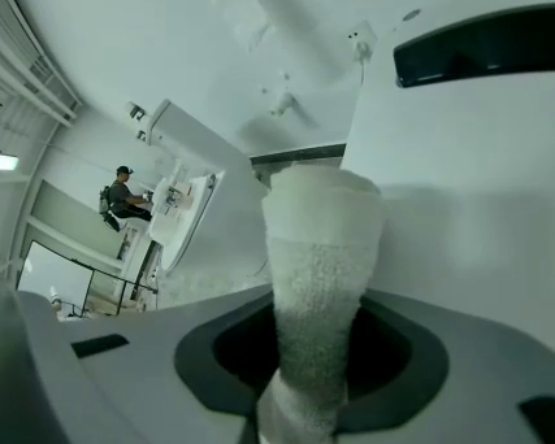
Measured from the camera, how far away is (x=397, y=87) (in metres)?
0.117

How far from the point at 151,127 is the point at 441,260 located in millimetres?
805

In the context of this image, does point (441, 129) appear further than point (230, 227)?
No

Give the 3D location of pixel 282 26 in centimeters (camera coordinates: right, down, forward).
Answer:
(-0.8, -48.6, 35.7)

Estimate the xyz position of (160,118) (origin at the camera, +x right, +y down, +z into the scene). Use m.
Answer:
(-0.410, -0.332, 0.582)

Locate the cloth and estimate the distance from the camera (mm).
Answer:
[317,265], 70 mm

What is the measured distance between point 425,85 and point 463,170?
76 mm

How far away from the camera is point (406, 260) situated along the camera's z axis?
9.8 cm

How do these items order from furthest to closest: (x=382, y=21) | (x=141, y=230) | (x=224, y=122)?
(x=141, y=230), (x=224, y=122), (x=382, y=21)

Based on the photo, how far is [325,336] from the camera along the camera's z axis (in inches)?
3.14

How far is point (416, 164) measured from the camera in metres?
0.101

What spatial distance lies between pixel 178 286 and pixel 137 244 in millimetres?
2529

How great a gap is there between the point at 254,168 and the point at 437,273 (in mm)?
1542

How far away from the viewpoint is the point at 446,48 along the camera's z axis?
0.073 m

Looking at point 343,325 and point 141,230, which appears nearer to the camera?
point 343,325

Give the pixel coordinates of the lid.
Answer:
(545, 212)

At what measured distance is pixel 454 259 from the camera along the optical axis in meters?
0.077

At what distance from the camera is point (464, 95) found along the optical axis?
0.075m

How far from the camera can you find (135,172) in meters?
3.234
